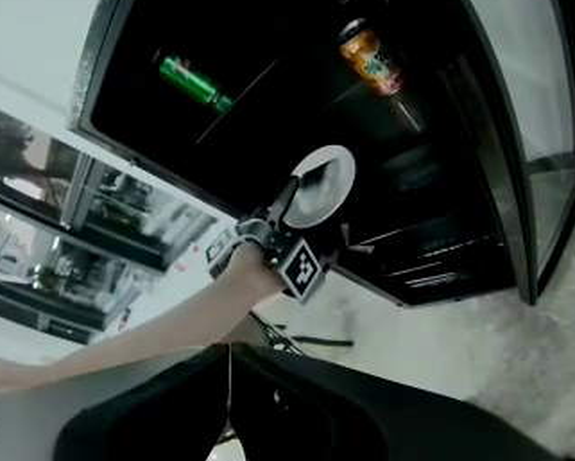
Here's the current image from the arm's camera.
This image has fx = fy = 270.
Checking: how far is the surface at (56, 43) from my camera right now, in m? about 0.39 m
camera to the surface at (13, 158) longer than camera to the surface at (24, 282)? no
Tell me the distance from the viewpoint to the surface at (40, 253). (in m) about 1.49 m
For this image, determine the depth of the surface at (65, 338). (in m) about 2.71 m
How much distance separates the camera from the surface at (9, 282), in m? about 1.74 m
